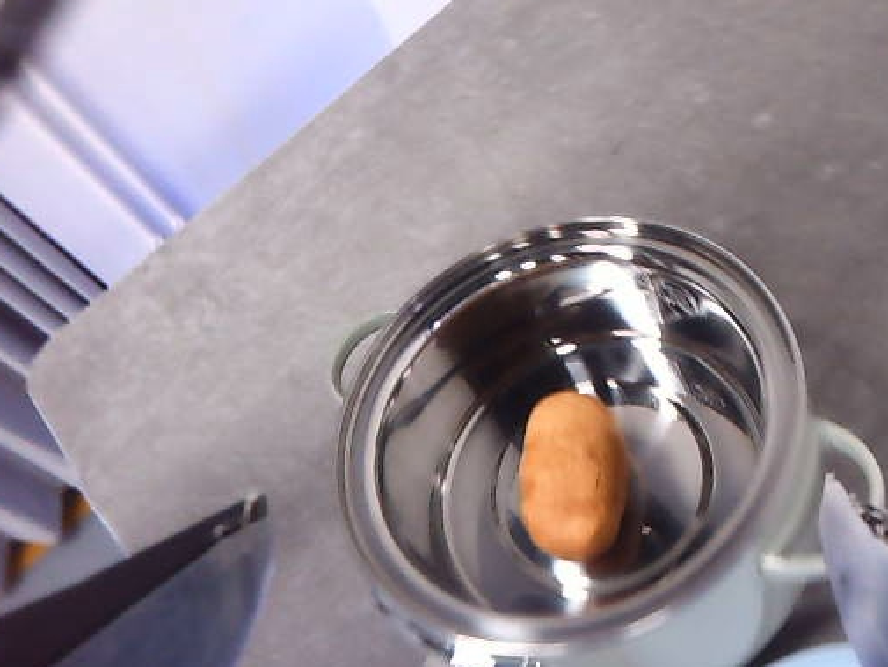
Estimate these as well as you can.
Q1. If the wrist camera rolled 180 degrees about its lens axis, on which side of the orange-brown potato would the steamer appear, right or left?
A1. right

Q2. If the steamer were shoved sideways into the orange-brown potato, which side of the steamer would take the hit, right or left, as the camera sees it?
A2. right

